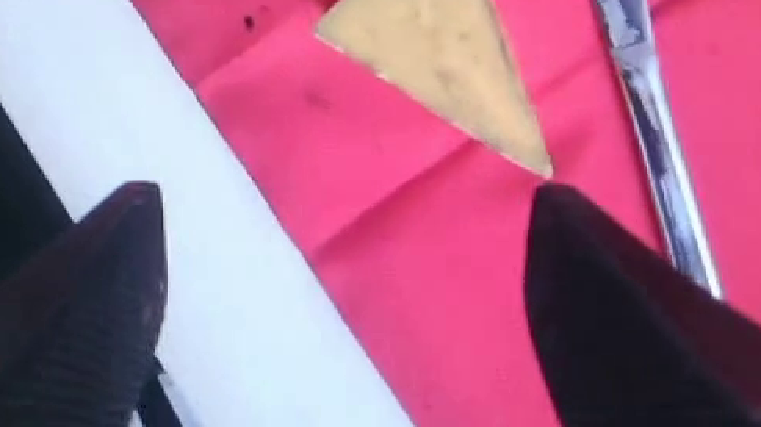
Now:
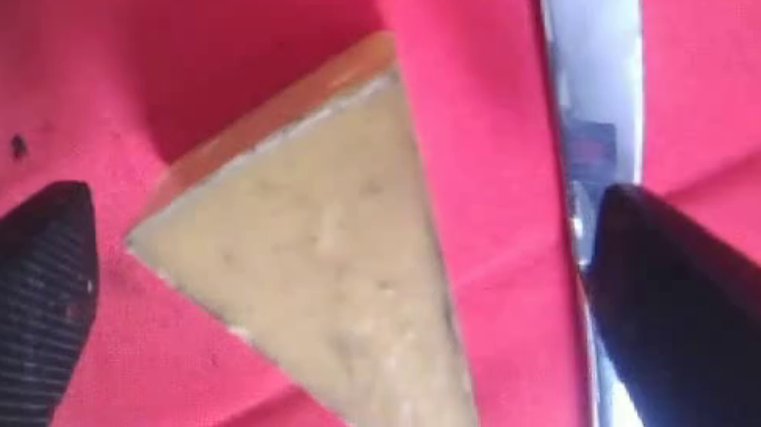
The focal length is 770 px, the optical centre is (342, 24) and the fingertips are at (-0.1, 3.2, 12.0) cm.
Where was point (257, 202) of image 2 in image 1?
out of view
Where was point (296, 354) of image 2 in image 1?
[417, 84]
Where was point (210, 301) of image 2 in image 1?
[365, 58]
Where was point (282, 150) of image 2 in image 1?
out of view
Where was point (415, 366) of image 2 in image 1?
[488, 83]
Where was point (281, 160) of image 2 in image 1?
out of view
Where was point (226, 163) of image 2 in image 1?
out of view
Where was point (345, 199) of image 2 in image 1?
out of view
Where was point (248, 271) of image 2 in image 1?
[382, 38]
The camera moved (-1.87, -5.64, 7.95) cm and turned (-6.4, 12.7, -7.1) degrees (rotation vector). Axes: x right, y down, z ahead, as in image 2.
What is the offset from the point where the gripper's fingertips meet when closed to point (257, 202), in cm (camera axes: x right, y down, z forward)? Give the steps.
In image 1: out of view, so can't triangulate
Estimated depth: about 11.4 cm
Right of the camera = (x - centre x) * depth / focal length = (257 - 342) * 11.4 / 770 = -1.3 cm
Down from the camera = (y - centre y) * depth / focal length = (202 - 24) * 11.4 / 770 = 2.6 cm
From the fingertips = (right, down, depth) - fingertips = (-1.3, 2.6, 11.4) - (-0.1, 3.2, 12.0) = (-1.2, -0.6, -0.6) cm
Between the fingers? yes
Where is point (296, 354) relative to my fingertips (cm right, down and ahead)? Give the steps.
In image 1: (417, 84)
Lens distortion: small
With the camera's turn undone = (417, 84) rotated by (6.4, -12.7, 7.1) degrees = (243, -4)
Parallax in y = -4 - 354 = -358 px
Pixels from centre = -4 - 24 = -28 px
Depth = (focal length * move down - pixels from centre * move ahead) / parallax = (770 * (-5.64) - (-28) * 7.95) / (-358) = (-4342.8 - (-222.6)) / (-358) = -4120.2 / (-358) = 11.5 cm
Right of the camera = (x - centre x) * depth / focal length = (296 - 342) * 11.5 / 770 = -0.7 cm
Down from the camera = (y - centre y) * depth / focal length = (354 - 24) * 11.5 / 770 = 4.9 cm
From the fingertips = (right, down, depth) - fingertips = (-0.7, 4.9, 11.5) - (-0.1, 3.2, 12.0) = (-0.6, 1.7, -0.5) cm
Between the fingers? maybe
